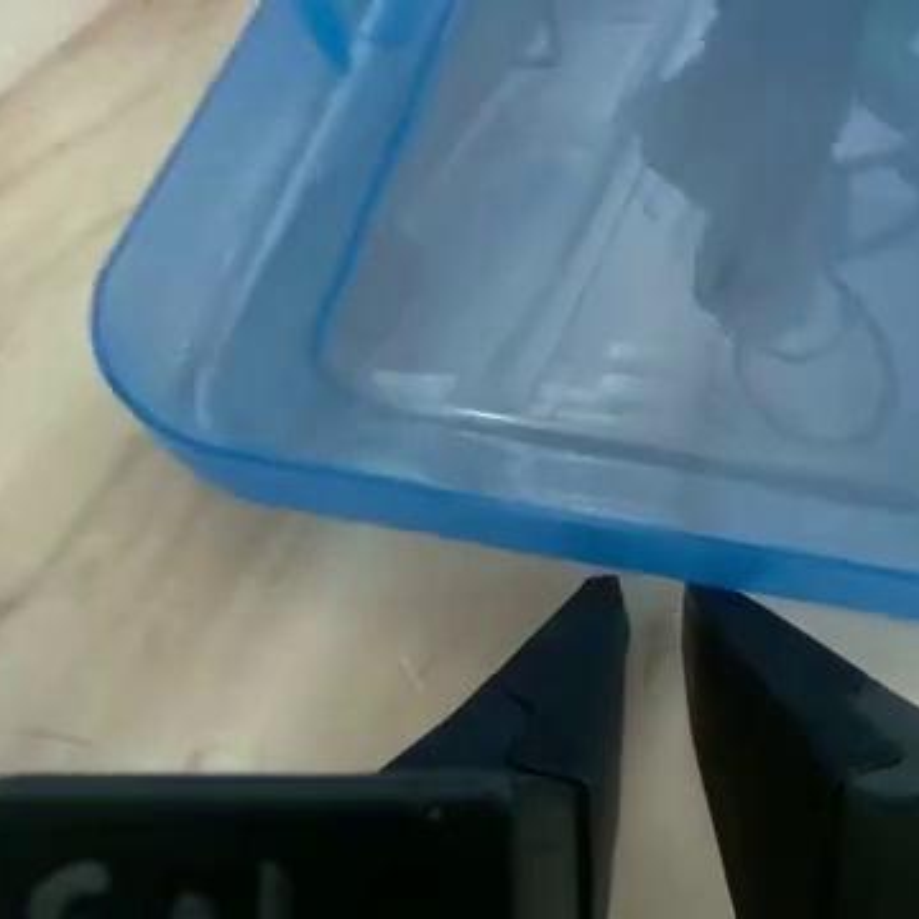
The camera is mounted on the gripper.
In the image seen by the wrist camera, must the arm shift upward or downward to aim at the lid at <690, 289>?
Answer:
Up
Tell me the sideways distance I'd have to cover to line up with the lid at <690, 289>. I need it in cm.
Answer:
1.0 centimetres to the right
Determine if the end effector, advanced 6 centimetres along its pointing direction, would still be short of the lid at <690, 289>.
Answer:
No
